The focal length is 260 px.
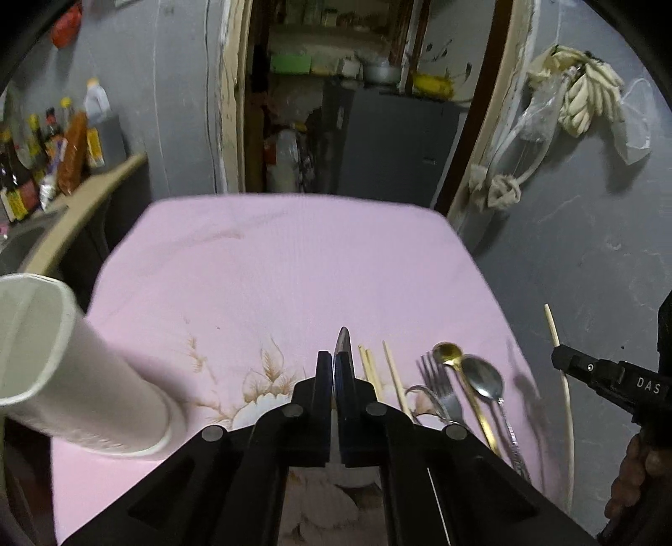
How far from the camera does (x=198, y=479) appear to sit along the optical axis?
0.148 feet

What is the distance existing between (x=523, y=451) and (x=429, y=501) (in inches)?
8.28

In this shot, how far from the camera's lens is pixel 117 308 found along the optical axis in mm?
186

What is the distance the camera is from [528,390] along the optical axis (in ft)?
0.647

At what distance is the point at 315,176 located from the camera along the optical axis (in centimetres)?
146.6

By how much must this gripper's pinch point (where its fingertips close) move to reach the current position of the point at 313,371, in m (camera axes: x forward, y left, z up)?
(0.059, 0.014, -0.025)

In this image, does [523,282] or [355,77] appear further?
[355,77]

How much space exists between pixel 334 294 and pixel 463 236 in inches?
30.40

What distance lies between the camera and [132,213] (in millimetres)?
566

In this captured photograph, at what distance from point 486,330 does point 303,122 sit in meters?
1.771

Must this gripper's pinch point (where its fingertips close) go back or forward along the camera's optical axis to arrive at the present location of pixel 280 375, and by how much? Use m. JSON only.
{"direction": "forward", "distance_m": 0.053}

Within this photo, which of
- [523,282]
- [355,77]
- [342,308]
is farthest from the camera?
[355,77]

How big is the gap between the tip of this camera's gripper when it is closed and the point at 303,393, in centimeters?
4.2

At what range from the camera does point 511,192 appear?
20.68 inches

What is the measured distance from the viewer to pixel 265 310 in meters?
0.218

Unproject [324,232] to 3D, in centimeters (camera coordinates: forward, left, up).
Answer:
(29.7, 0.9, 7.1)

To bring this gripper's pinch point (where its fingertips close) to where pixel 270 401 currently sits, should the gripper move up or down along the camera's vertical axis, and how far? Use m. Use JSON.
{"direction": "down", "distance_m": 0.042}

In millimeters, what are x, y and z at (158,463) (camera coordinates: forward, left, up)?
(122, 123, -121)

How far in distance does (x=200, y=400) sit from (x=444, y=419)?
188 mm

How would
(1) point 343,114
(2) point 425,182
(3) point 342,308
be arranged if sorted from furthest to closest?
(2) point 425,182
(1) point 343,114
(3) point 342,308

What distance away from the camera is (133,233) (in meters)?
0.259

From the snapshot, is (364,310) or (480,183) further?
(480,183)

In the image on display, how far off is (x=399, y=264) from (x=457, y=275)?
0.080 meters

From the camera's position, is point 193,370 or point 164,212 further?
point 164,212

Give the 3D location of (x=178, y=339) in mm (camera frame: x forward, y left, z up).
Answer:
(185, 127, -38)

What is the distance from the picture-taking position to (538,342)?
56.3 cm

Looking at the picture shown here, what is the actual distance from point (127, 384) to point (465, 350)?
0.265 m
